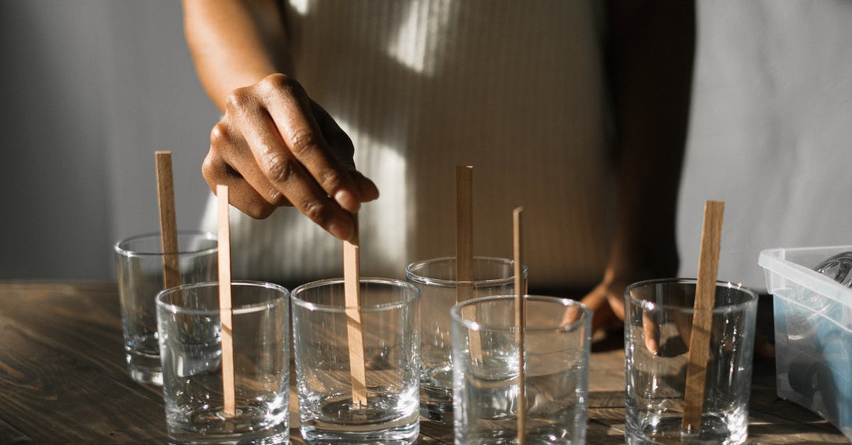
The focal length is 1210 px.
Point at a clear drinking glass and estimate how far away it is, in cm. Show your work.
Location: (439, 323)
Endpoints: (422, 415), (473, 258)
Span in pixels = √((473 − 422)² + (415 − 258)²) = 165 px
Physical span ≈ 10.0 cm
Distance = focal length × physical span / span in pixels = 1210 × 10.0 / 165 = 73.3 cm
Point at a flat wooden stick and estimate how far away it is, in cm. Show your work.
Location: (226, 303)
Endpoints: (222, 185), (229, 416)
Span in pixels = √((229 − 222)² + (416 − 185)²) = 231 px
Physical span ≈ 13.0 cm
Distance = focal length × physical span / span in pixels = 1210 × 13.0 / 231 = 68.1 cm
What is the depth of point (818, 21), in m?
0.963
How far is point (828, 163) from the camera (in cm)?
97.5
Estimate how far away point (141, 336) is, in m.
0.807
